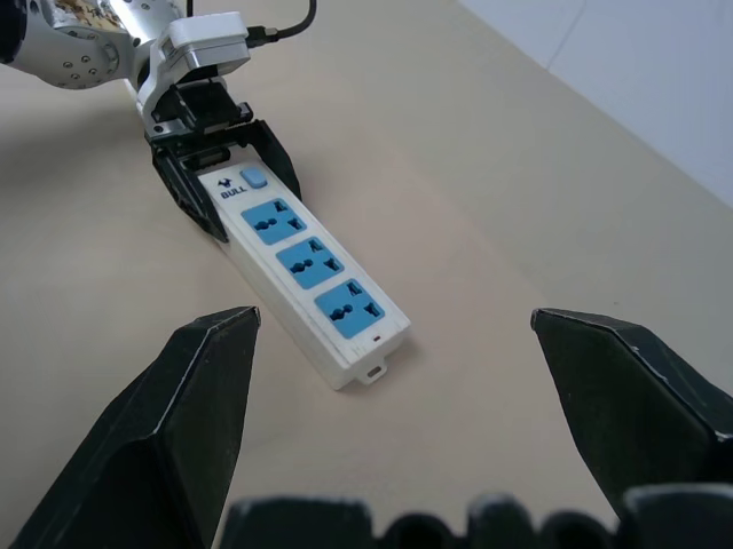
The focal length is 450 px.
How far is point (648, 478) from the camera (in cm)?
6.8
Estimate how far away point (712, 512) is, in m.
0.050
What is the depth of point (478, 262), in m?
0.401
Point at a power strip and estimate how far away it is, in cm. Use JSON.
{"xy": [339, 317], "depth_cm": 28.5}
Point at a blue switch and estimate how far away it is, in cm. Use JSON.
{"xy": [253, 176], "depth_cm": 32.8}
